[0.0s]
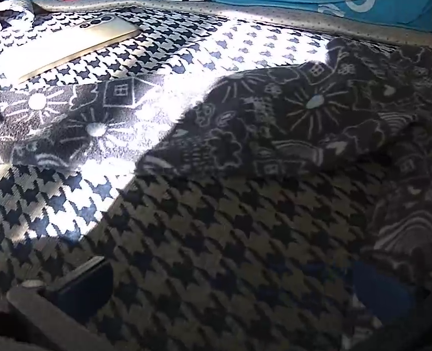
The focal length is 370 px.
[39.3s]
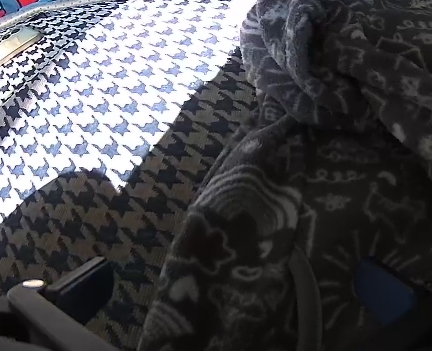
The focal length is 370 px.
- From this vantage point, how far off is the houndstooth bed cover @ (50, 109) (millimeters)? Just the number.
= 291
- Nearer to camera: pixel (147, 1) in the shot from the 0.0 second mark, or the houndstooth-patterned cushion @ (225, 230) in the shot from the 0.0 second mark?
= houndstooth-patterned cushion @ (225, 230) in the shot from the 0.0 second mark
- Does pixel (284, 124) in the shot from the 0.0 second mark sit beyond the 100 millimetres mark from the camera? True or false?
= True
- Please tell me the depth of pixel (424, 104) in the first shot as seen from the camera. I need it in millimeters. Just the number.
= 276
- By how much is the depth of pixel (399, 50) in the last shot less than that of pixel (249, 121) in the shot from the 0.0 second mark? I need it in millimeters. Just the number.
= 81
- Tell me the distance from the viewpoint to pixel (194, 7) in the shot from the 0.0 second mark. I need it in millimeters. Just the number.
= 438
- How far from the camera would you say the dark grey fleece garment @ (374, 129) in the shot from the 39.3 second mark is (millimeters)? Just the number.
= 193
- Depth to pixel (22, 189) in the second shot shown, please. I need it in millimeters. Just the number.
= 233
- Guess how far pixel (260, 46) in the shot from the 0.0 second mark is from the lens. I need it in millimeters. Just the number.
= 390
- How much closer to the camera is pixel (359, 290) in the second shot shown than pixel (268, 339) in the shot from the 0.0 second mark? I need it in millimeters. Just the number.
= 45
